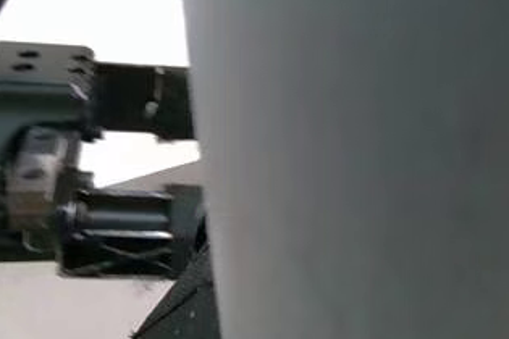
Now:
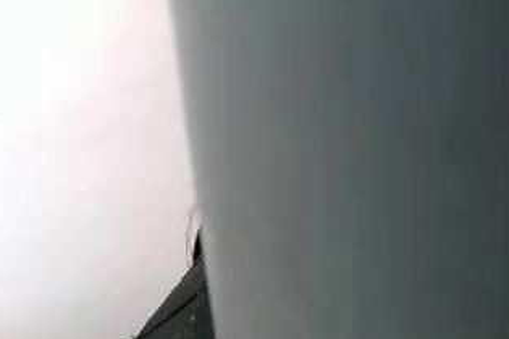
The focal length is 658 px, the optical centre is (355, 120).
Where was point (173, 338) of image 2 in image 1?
on the gripper
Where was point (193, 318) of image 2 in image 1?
on the gripper
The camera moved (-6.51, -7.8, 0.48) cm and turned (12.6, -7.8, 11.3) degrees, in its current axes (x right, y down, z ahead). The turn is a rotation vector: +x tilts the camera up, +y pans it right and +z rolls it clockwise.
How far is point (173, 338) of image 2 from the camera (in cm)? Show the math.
Same point in image 1: it moves with the camera, so can't triangulate
Depth ≈ 7.2 cm
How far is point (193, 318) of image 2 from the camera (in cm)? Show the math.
Same point in image 1: it moves with the camera, so can't triangulate
Depth ≈ 7.3 cm
